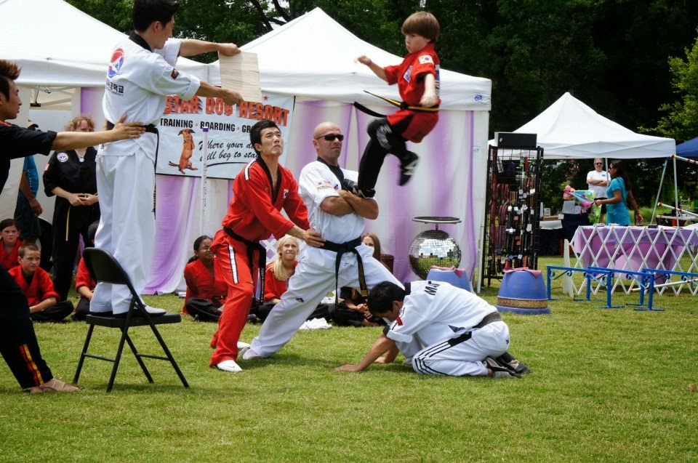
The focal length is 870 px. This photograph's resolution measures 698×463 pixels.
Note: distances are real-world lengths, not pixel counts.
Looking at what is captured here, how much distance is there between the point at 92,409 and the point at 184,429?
646 millimetres

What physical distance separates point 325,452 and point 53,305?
4834 mm

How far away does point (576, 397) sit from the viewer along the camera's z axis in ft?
17.3

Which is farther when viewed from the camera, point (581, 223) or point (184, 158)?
point (581, 223)

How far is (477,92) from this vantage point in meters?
10.8

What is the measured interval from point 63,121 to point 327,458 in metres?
10.2

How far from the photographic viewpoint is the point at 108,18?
29.5m

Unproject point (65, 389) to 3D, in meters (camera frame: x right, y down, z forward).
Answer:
(-1.66, 0.93, 5.12)

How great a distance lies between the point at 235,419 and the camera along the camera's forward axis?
4543 mm

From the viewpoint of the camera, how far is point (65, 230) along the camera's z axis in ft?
28.7

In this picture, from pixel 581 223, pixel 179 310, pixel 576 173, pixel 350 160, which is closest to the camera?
pixel 179 310

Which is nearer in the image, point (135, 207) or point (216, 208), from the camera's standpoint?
point (135, 207)

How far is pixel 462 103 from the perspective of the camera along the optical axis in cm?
1071

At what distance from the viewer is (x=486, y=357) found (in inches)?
232

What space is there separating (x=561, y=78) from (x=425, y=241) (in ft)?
68.9

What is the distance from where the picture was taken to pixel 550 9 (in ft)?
93.2

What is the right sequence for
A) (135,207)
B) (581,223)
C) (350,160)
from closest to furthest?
(135,207) < (350,160) < (581,223)

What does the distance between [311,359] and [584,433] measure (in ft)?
8.52

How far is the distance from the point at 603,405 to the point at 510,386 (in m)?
0.65

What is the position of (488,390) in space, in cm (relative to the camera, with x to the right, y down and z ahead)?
(86, 98, 538)

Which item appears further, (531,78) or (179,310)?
(531,78)

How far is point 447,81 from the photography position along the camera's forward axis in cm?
1055

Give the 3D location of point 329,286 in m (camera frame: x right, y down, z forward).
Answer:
(-0.14, 0.40, 6.28)
